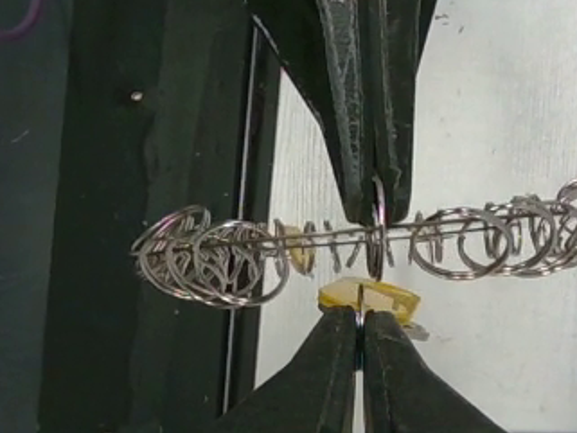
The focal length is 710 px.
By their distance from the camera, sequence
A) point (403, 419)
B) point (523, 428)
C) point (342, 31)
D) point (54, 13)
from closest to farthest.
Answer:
point (403, 419) < point (342, 31) < point (523, 428) < point (54, 13)

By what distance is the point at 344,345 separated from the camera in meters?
0.119

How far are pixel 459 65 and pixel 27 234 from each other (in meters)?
0.332

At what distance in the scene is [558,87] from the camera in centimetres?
45.2

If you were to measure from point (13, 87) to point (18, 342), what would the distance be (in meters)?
0.188

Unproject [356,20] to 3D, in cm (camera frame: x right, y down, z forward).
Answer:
(1.3, -3.7, 13.5)

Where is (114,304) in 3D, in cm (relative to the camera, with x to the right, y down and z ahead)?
(-12.2, 6.3, 51.9)

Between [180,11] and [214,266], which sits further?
[180,11]

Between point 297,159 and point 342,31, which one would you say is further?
point 297,159

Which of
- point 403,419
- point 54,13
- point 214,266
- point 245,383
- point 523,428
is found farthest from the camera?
point 54,13

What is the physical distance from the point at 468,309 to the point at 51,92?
1.115 feet

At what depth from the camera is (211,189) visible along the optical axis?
0.509m

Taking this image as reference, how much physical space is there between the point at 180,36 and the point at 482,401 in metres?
0.329

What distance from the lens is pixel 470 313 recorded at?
0.456m

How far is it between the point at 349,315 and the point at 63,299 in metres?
0.428

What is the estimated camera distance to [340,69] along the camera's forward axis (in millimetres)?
138

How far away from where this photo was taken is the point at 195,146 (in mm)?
513

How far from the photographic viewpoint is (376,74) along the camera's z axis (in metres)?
0.136

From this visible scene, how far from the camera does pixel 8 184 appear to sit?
548 millimetres

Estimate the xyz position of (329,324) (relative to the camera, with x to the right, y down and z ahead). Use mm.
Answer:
(8, 20, 130)

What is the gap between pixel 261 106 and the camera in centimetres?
50.7

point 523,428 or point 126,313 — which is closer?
point 523,428

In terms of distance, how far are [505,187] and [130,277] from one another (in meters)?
0.269
